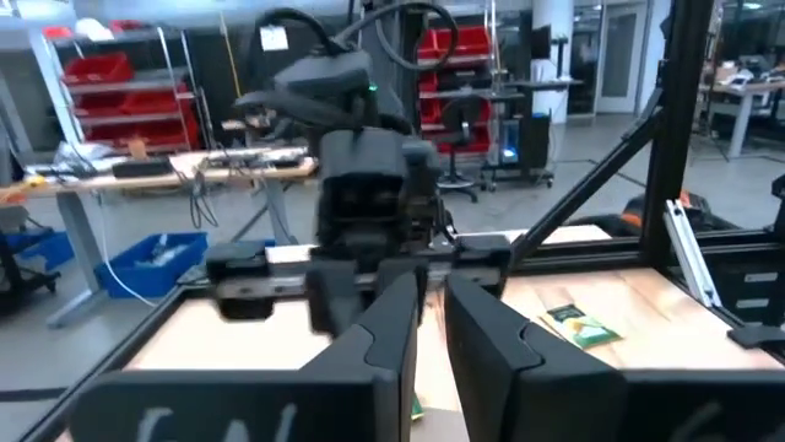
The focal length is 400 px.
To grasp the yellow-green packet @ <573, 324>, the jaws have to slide right.
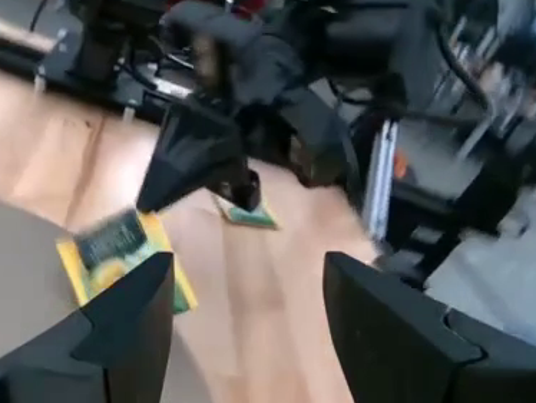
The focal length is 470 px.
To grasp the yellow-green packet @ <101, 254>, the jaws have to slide left.
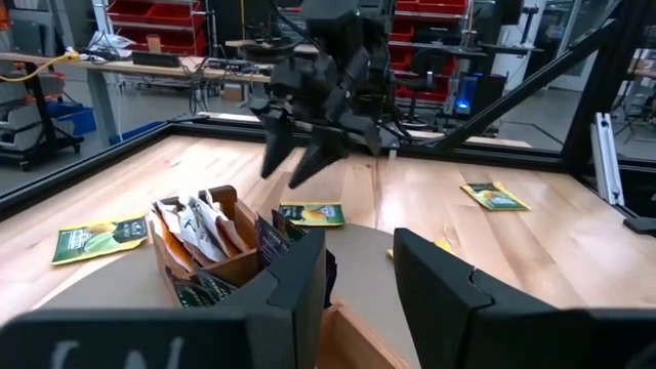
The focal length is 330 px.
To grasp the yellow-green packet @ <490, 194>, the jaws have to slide right.
